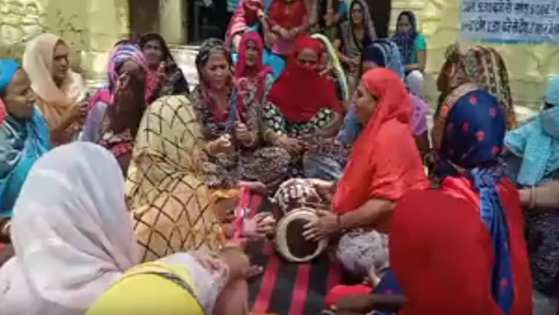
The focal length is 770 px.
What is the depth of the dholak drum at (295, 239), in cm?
310.5
